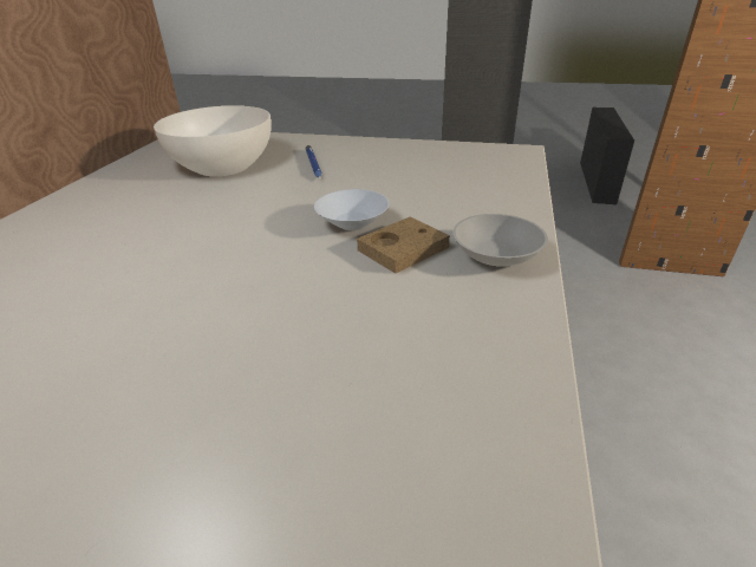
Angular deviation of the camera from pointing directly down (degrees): 56
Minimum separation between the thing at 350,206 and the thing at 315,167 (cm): 10.8
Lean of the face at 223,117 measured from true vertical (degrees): 11
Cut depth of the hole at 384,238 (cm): 0.8
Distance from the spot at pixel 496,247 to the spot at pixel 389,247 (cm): 12.5
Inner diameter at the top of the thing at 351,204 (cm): 9.1
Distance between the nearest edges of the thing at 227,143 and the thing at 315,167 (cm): 6.9
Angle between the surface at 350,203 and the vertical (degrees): 48
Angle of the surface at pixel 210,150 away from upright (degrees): 14
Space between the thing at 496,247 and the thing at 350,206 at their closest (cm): 8.9
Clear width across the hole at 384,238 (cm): 3.3
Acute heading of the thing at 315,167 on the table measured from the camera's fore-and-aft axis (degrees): 13
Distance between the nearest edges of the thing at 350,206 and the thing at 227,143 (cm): 18.4
